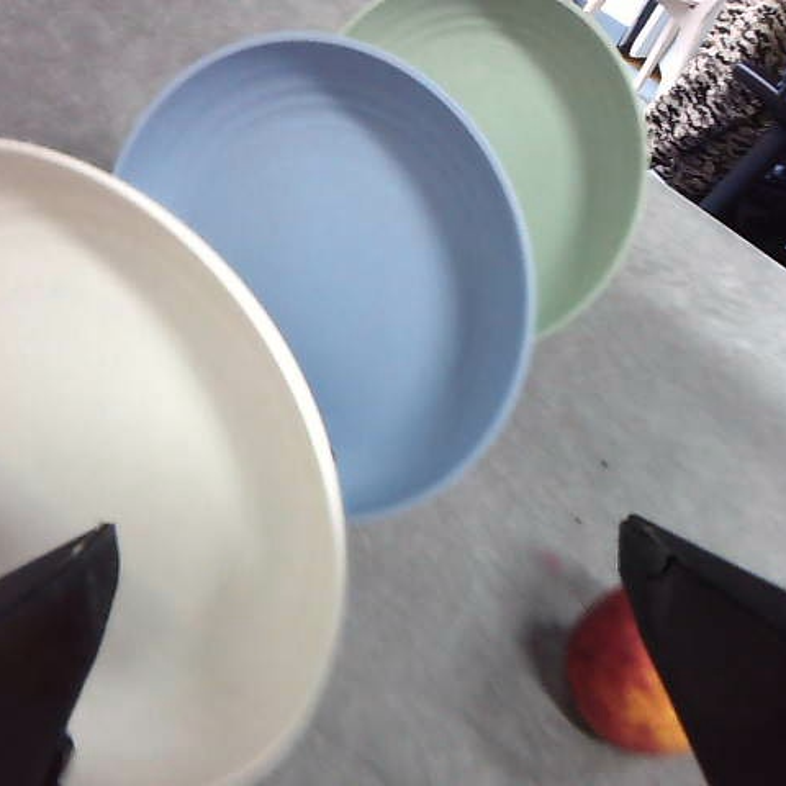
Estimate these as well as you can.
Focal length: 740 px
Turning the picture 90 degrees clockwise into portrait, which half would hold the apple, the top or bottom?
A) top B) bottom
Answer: B
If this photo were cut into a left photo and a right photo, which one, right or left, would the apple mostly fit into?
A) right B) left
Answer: A
